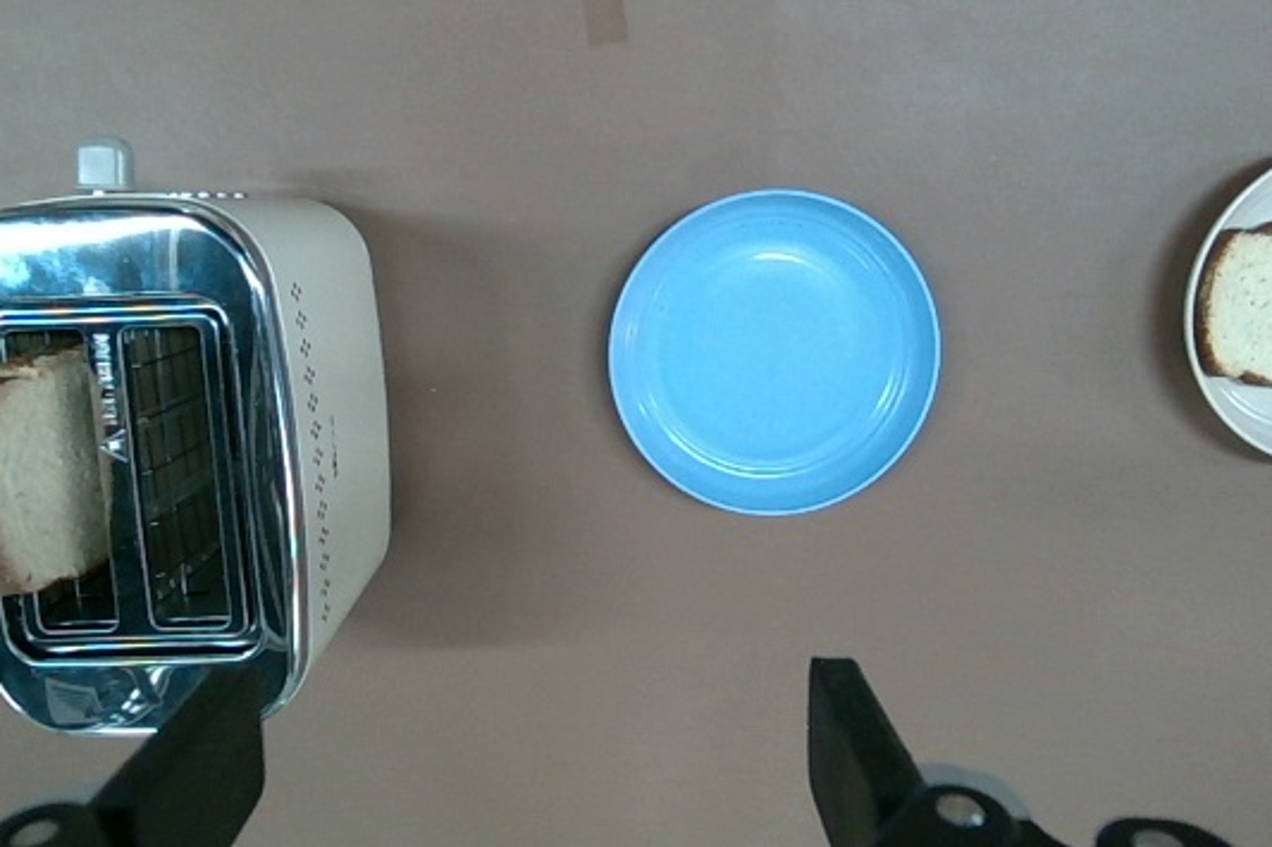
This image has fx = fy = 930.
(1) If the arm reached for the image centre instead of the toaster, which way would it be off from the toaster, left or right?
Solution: Right
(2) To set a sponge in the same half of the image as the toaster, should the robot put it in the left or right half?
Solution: Left
